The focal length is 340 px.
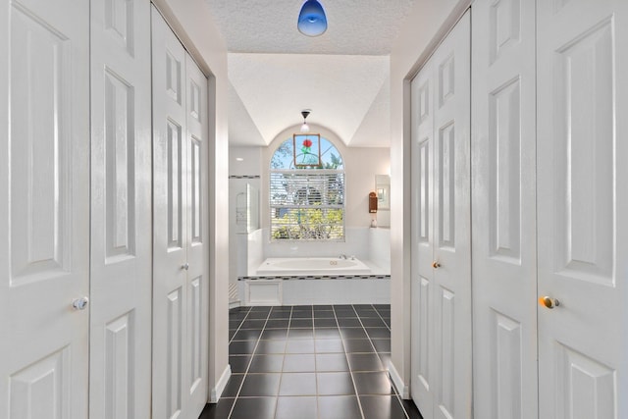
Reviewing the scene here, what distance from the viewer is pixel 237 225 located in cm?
464

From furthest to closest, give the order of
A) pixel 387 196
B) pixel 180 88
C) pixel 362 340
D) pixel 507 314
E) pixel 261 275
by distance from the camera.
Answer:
pixel 387 196 → pixel 261 275 → pixel 362 340 → pixel 180 88 → pixel 507 314

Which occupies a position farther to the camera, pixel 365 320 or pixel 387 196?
pixel 387 196

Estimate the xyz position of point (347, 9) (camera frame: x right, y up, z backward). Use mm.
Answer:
(194, 1146, -1938)

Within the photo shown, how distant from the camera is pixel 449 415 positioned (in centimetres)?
156

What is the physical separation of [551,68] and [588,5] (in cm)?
15

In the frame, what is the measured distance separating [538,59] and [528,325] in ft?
2.56

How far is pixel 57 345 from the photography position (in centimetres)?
83

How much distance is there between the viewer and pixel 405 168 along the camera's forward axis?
212 cm

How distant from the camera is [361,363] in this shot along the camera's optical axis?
262 cm

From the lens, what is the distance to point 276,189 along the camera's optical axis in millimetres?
5891

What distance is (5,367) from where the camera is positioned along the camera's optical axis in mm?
691

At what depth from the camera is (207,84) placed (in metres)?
2.12

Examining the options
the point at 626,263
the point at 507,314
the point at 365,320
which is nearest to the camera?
the point at 626,263

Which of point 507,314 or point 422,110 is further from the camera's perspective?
point 422,110

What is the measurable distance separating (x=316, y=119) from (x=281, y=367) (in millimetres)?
3863

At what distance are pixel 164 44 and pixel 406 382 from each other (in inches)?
89.2

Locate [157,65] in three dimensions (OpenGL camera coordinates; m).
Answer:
(-0.64, 0.59, -1.38)

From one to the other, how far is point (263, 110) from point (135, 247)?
11.5 ft

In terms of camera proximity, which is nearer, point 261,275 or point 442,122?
point 442,122

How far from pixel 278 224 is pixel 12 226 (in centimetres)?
515

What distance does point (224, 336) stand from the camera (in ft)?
7.74

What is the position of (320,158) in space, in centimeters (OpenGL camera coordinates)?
(11, 89, -593)
